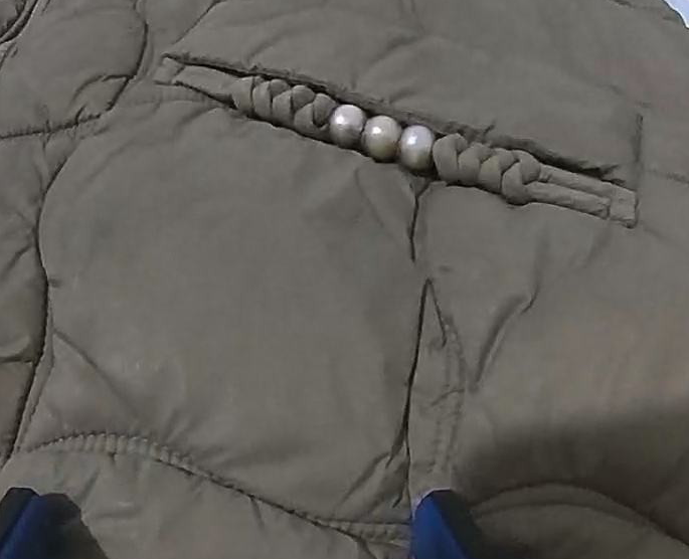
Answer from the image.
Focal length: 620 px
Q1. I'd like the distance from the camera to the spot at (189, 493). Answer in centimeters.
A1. around 10.6 cm

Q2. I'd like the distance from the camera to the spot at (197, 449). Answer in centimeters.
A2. around 11.0 cm

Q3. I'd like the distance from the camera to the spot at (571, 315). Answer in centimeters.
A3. around 12.7 cm

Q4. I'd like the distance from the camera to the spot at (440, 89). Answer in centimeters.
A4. around 16.3 cm

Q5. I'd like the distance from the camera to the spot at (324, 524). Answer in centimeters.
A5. around 10.6 cm

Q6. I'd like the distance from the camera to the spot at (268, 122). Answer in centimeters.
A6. around 16.1 cm

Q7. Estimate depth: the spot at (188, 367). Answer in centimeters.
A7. around 11.9 cm

